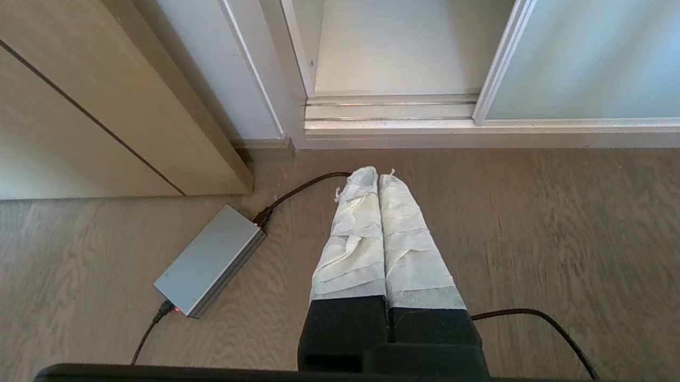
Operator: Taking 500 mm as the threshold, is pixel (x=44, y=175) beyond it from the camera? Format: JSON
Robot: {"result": true}
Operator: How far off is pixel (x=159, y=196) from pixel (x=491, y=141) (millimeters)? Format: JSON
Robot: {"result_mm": 774}
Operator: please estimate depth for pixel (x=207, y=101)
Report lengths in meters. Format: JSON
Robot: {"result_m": 0.653}
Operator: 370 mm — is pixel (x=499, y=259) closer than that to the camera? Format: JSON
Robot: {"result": false}
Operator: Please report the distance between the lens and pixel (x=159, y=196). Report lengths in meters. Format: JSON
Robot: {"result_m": 0.821}
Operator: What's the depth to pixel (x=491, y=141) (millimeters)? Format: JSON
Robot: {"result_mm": 781}
